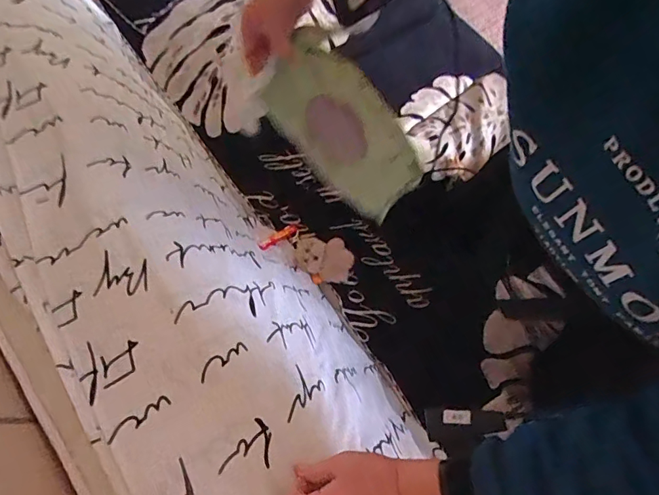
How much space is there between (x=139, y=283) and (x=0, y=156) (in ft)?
0.862

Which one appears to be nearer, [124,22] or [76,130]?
[76,130]

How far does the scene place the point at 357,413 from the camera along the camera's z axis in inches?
22.03

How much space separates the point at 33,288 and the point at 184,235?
175 mm

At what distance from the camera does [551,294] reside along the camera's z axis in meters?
0.868

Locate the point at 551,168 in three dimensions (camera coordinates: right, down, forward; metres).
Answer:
(0.151, -0.054, 0.311)

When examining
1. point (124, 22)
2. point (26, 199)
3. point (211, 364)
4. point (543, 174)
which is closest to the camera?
point (543, 174)

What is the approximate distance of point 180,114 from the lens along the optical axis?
1047mm

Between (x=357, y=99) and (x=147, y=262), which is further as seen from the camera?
(x=357, y=99)

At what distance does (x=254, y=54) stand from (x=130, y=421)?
455 mm

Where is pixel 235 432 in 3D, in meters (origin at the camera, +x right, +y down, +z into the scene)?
(-0.093, 0.182, 0.453)

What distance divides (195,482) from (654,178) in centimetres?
43.9

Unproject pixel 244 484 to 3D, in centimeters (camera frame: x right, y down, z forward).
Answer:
(-8.0, 22.3, 43.3)

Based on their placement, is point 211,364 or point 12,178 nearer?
point 211,364

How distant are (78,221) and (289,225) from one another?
42.9 centimetres

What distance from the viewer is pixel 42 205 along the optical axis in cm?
56.1

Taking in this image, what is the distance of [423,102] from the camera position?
103.9 cm

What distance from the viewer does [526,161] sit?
0.329 m

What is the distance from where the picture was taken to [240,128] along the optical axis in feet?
3.247

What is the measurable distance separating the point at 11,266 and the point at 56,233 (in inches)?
2.29

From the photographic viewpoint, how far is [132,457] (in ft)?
1.458

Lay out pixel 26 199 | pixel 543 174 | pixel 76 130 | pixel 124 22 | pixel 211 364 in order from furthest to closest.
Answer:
pixel 124 22 → pixel 76 130 → pixel 26 199 → pixel 211 364 → pixel 543 174

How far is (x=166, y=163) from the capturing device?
28.98 inches
